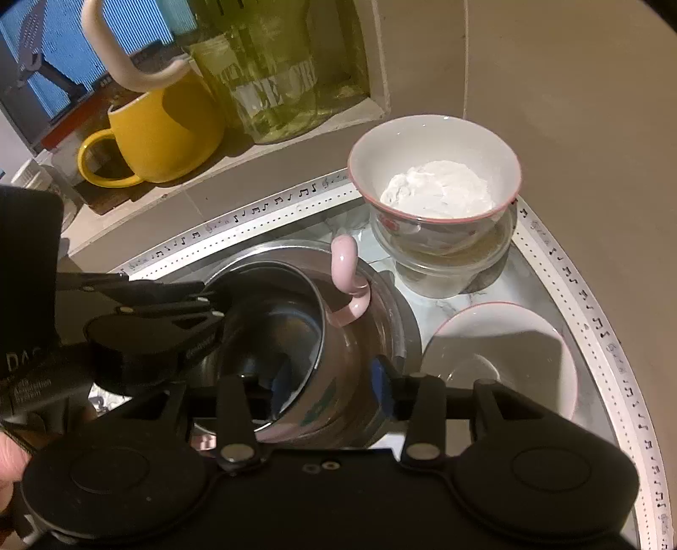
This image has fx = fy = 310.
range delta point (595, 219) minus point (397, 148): -7.7 cm.
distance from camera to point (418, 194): 22.7 cm.
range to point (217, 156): 23.2 cm.
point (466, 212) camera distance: 21.0 cm.
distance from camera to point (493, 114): 20.1 cm.
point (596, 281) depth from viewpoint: 15.7 cm.
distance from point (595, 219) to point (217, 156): 28.1 cm.
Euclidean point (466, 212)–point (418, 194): 4.0 cm.
